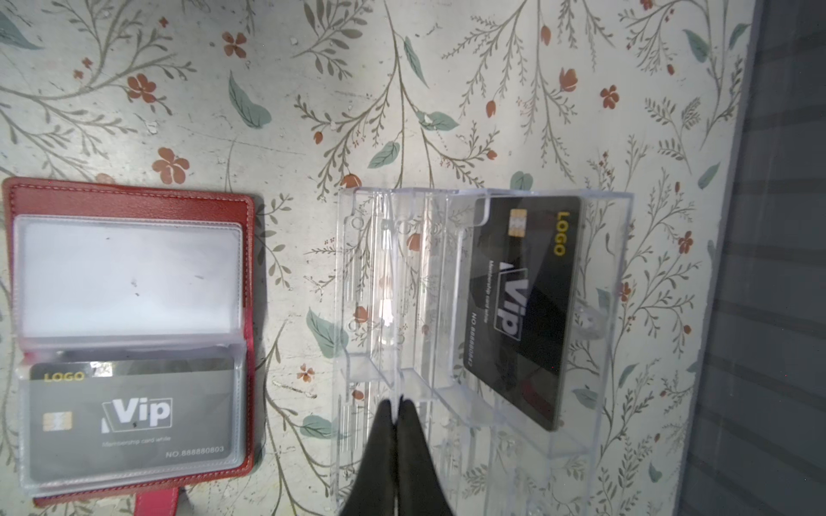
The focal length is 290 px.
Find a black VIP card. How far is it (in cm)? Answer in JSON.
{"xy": [118, 416], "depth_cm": 14.6}
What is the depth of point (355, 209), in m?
0.18
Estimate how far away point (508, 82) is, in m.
0.19
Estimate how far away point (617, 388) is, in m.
0.26
